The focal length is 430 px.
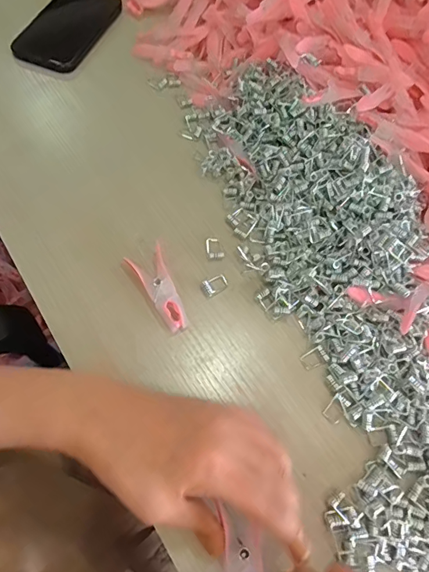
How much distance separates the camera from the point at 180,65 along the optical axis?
0.49 m

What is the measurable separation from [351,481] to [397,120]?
35.0 cm

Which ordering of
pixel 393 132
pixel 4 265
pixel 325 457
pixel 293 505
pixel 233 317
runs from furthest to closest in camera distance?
pixel 4 265 > pixel 393 132 > pixel 233 317 > pixel 325 457 > pixel 293 505

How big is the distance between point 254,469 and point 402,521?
13.8cm

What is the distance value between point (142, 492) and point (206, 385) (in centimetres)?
10.3

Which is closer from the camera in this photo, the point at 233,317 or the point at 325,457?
the point at 325,457

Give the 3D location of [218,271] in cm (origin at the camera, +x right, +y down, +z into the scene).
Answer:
(0.4, -1.3, 37.9)

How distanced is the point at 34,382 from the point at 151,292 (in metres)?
0.12

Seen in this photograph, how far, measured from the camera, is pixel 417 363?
34.7cm

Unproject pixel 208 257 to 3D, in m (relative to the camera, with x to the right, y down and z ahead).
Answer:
(-0.005, -0.026, 0.385)

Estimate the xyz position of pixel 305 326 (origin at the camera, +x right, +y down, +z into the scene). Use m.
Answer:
(0.077, 0.035, 0.361)

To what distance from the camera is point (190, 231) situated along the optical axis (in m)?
0.39

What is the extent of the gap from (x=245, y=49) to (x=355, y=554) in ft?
1.64

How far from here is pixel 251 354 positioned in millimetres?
344

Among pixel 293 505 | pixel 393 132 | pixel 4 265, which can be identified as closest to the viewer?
pixel 293 505

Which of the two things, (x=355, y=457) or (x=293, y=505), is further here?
(x=355, y=457)

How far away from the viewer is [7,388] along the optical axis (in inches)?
10.21

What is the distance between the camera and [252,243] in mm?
393

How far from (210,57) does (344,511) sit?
1.588 ft

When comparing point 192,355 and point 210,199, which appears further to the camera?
point 210,199

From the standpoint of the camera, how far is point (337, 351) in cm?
34.9

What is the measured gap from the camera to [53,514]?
344 mm

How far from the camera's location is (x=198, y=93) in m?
0.48
